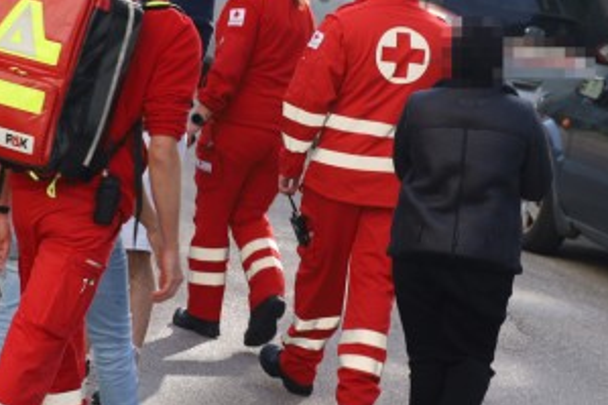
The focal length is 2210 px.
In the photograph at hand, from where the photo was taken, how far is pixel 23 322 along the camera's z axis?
20.3 feet

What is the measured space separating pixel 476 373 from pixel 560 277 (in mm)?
5623

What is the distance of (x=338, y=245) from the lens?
28.1 feet

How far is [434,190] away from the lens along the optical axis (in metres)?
7.62

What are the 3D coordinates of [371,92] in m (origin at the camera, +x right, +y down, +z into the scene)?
(0.26, -0.42, 8.40)

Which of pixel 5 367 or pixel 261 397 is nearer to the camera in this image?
pixel 5 367

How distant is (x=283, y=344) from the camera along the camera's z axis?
903cm

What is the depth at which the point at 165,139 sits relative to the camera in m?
6.38

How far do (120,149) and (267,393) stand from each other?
2.68m

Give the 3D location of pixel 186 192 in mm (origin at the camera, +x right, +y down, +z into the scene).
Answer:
(-731, -63, 13674)

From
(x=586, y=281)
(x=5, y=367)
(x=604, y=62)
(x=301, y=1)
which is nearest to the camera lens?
(x=5, y=367)

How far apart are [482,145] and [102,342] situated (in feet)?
5.05

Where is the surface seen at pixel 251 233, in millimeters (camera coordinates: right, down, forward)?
(-227, 131, 9484)

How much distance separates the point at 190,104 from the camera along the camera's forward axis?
21.2ft

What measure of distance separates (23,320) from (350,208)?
252 cm

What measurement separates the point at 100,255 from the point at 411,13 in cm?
247

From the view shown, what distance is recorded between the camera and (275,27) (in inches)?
365

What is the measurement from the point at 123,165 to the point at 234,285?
185 inches

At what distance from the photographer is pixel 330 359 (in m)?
9.91

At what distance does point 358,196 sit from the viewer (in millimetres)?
8430

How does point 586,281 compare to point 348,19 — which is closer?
point 348,19

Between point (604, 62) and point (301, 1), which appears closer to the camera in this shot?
point (301, 1)

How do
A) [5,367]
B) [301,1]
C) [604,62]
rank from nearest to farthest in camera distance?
[5,367], [301,1], [604,62]
